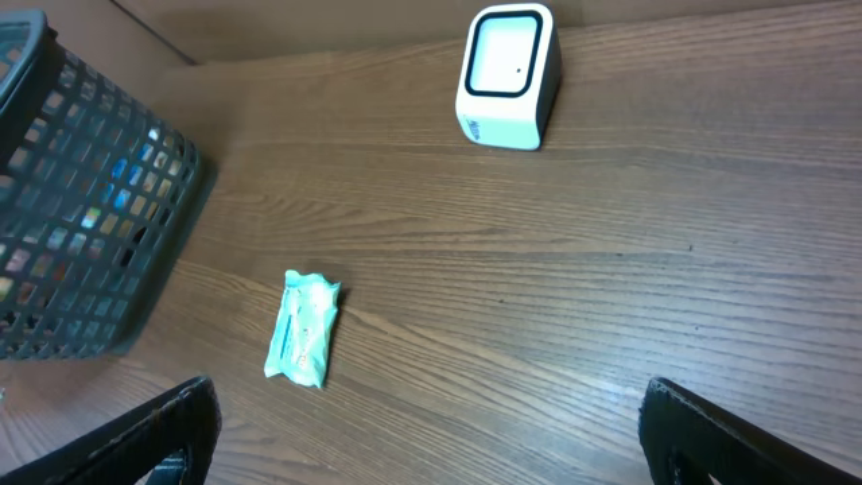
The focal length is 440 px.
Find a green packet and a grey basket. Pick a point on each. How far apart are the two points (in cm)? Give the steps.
Green packet: pixel (298, 357), depth ≈ 48.6 cm
Grey basket: pixel (103, 174), depth ≈ 55.6 cm
Difference in the image plane ≈ 34.8 cm
Depth difference = 55.6 - 48.6 = 7.0 cm
Distance = √(difference in the image plane² + depth difference²) = √(34.8² + 7.0²) = 35.5 cm
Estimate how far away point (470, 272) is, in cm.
45.4
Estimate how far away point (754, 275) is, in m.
0.343
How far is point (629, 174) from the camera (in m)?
0.414
